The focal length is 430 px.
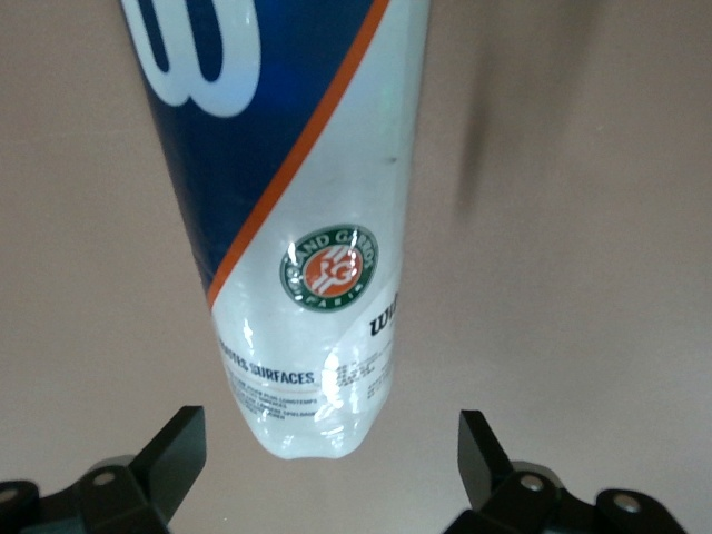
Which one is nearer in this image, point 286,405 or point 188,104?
point 188,104

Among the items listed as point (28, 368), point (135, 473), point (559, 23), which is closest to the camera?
point (135, 473)

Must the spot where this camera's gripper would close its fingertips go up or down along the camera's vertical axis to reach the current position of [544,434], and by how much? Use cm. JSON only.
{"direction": "down", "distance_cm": 5.9}

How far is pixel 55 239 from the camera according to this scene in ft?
0.65

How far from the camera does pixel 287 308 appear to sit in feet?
0.41

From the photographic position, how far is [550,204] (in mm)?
192

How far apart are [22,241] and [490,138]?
215 millimetres

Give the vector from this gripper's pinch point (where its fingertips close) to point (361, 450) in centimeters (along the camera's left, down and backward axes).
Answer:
(-1.1, 7.4, -16.6)

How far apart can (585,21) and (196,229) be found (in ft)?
0.48

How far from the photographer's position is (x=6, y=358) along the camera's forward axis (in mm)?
252

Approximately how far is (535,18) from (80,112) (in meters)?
0.17

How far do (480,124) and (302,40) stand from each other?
106 mm

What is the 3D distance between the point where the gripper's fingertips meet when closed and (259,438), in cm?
3.9

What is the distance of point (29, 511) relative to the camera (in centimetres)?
9.6

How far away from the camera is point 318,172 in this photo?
9.9cm

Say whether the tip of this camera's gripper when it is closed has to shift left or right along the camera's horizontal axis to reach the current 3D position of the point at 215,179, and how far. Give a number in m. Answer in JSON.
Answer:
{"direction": "left", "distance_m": 0.024}

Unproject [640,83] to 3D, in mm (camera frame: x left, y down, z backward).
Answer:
(-104, -70, -159)

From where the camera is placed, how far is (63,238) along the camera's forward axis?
0.652 ft

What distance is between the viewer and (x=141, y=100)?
0.523 feet

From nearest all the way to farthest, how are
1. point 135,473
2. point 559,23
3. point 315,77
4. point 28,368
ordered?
point 315,77
point 135,473
point 559,23
point 28,368

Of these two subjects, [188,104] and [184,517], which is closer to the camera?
[188,104]

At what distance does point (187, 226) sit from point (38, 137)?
9.4 centimetres

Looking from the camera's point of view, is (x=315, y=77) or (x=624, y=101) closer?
(x=315, y=77)

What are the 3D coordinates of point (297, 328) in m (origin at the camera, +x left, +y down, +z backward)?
(0.019, 0.017, -0.131)

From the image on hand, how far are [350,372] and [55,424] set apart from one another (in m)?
0.27

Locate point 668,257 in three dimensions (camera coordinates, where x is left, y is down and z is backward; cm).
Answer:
(-15.3, -0.7, -21.2)

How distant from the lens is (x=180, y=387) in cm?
27.4
